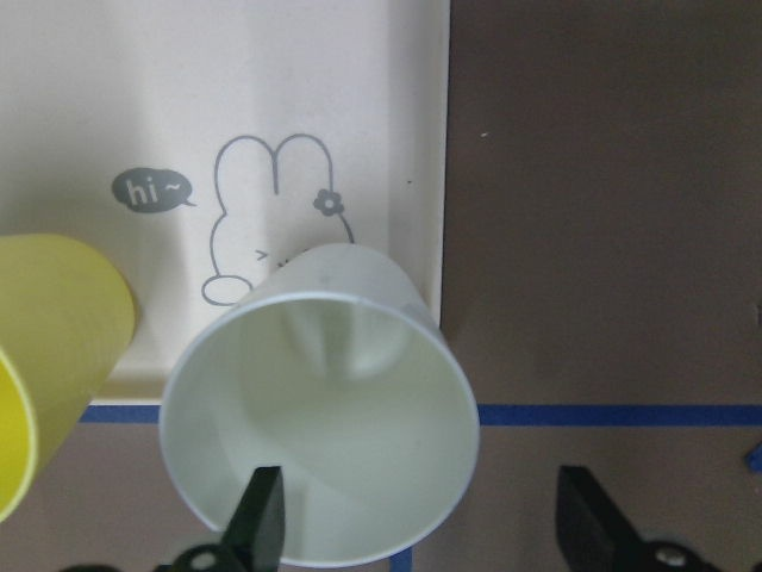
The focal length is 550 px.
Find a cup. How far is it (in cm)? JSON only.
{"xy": [326, 378], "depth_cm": 21.2}
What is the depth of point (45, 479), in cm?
22.9
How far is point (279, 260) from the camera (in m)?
0.201
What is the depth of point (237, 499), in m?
0.151
